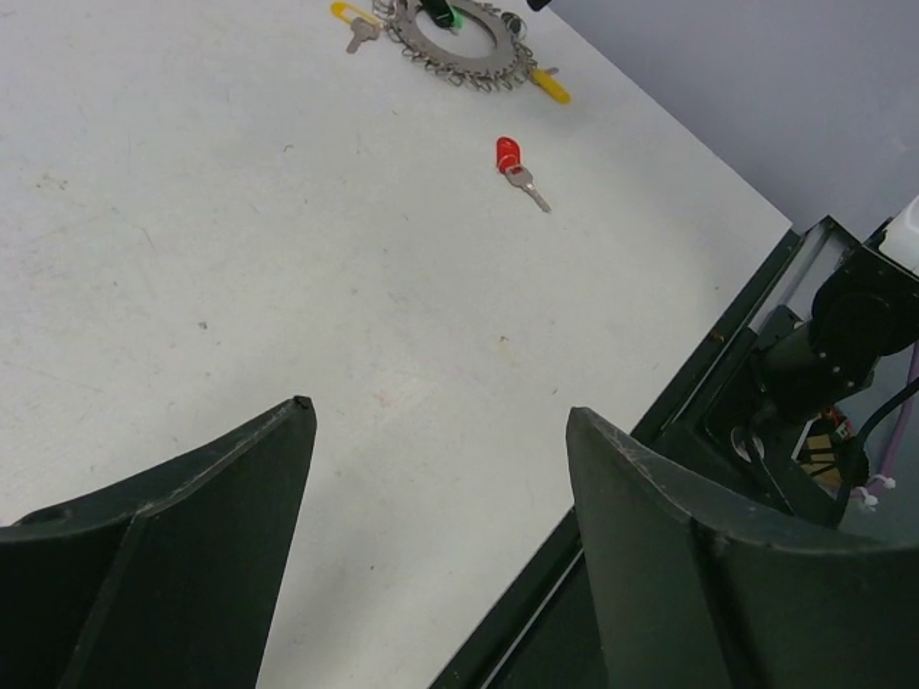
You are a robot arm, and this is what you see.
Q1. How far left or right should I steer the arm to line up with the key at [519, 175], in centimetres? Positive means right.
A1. 5.3

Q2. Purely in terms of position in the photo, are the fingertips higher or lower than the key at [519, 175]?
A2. lower

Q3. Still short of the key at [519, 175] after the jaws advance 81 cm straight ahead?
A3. no

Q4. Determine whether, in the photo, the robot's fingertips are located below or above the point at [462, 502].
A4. above

